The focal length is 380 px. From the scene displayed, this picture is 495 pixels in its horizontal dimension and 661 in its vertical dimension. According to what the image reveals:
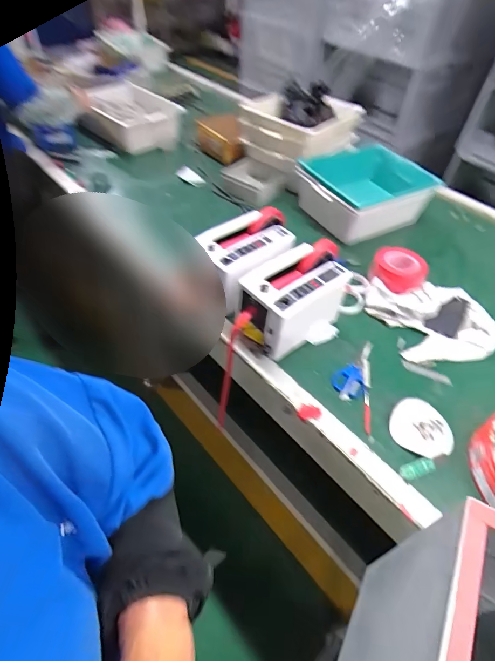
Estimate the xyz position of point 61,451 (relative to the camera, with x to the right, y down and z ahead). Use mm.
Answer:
(-124, 80, 251)

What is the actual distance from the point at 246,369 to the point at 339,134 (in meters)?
1.012

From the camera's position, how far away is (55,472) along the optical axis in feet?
0.812

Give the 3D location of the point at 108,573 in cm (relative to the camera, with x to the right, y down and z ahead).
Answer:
(-11.8, 20.4, 31.8)

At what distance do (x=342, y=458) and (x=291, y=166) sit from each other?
94.2 centimetres

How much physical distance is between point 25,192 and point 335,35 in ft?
4.560

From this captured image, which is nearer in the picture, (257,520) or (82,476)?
(82,476)

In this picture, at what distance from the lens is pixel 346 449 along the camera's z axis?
68.0 centimetres

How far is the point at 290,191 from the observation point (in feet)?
4.161

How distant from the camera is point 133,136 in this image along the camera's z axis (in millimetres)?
1293

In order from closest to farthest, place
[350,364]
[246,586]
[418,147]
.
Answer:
[350,364] → [246,586] → [418,147]

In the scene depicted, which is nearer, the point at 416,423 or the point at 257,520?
the point at 416,423

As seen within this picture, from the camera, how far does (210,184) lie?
4.174 feet

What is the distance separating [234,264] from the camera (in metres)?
0.810

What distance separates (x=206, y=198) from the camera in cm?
124.7

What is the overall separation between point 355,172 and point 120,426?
3.608 feet

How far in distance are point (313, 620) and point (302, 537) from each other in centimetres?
20.5

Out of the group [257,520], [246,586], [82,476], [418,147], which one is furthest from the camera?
[418,147]

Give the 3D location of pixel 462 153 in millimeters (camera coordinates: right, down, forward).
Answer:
(892, -735, 1563)

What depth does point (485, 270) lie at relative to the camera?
3.905 feet

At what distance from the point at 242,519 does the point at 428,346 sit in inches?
31.26

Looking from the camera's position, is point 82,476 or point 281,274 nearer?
point 82,476

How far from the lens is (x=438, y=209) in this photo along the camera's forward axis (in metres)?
1.175
